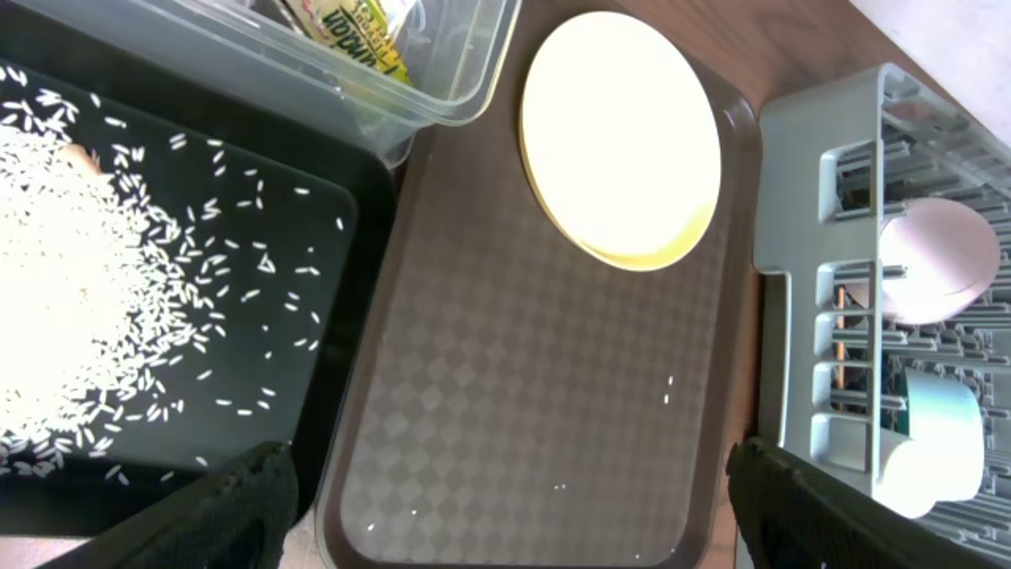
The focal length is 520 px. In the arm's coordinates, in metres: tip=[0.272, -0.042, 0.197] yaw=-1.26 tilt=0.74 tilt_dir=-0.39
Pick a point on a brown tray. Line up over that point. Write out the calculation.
Brown tray: pixel (517, 457)
Where the gripper would land: (311, 377)
Error right in the picture ≈ 0.128 m
Error up in the picture ≈ -0.056 m
Picture right, in the arm's axes = (cos(yaw), sin(yaw)) = (cos(-1.26), sin(-1.26)) = (0.306, -0.952)
Picture up, in the arm's axes = (-sin(yaw), cos(yaw)) = (0.952, 0.306)
Move = error right × picture right + error up × picture up = 0.128 × (0.306, -0.952) + (-0.056) × (0.952, 0.306) = (-0.014, -0.139) m
Goal = tip + move = (0.272, -0.042) + (-0.014, -0.139) = (0.258, -0.181) m
Distance to move = √((-0.014)² + (-0.139)²) = 0.140 m
Lined up to begin with (within 0.02 m)? 0.140 ≥ 0.02, so no
